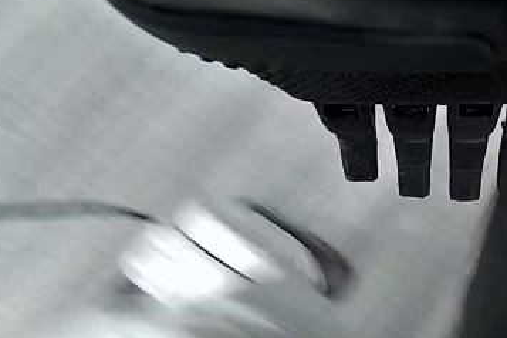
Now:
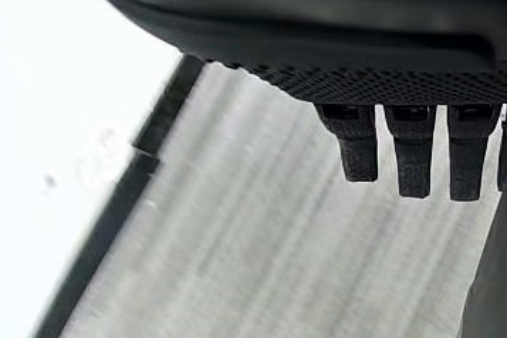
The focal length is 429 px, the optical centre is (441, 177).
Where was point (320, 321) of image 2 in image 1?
[127, 193]
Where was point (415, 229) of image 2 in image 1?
[254, 119]
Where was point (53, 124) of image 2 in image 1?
out of view
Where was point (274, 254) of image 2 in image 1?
[79, 114]
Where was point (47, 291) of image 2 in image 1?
out of view
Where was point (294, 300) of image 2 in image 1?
[98, 167]
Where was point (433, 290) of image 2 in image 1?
[263, 181]
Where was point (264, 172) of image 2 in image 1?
[79, 17]
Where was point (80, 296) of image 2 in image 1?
out of view
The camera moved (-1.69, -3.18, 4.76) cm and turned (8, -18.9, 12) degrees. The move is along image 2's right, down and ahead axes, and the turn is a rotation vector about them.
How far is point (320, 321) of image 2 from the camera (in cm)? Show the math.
Same point in image 1: (127, 193)
Lens distortion: small
Without the rotation = (127, 193) rotated by (-8, 18.9, -12) degrees = (316, 290)
Parallax in y = 290 − 321 = -31 px
Pixels from centre = 290 − 177 = 113 px
Depth = (focal length × move down − pixels from centre × move ahead) ÷ parallax = (429 × (-3.18) − 113 × 4.76) ÷ (-31) = (-1364.22 − 537.88) ÷ (-31) = -1902.1 ÷ (-31) = 61.4 cm
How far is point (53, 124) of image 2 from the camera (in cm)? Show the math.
Same point in image 1: out of view, so can't triangulate
Depth ≈ 61.4 cm
